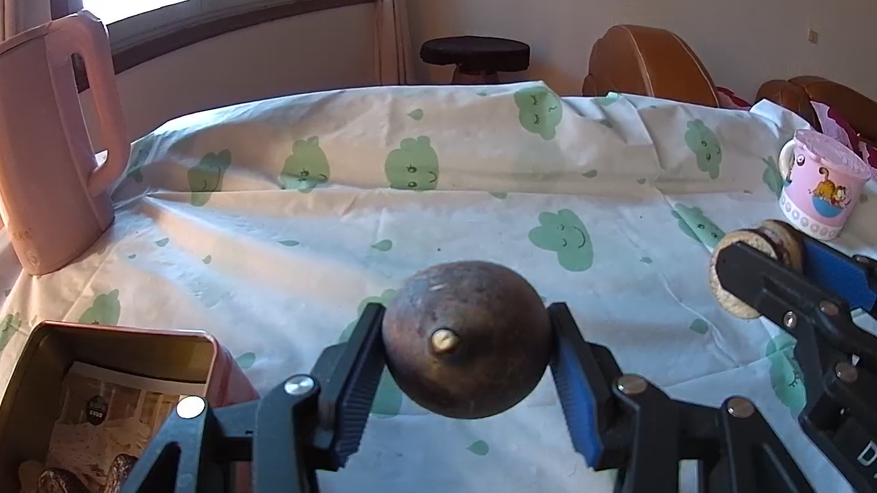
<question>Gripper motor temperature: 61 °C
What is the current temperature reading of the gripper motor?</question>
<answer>The gripper motor temperature is 61 °C.</answer>
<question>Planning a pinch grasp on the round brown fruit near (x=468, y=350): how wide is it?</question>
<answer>4.5 centimetres or so.</answer>
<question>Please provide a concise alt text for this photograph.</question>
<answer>A robotic gripper holds a round brown object above a table, with household items around it.</answer>
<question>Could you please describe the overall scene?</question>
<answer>A black and blue gripper grasps a round brown object over a table covered with a light, patterned cloth. A pink pitcher and an open container are on the left, while a pink cup and part of a second gripper are on the right. A dark stool and brown leather-like furniture are visible in the background.</answer>
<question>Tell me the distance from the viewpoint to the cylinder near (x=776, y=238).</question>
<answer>Maybe 10.1 centimetres.</answer>
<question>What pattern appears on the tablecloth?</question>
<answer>Green smiling cloud-like shapes and droplets</answer>
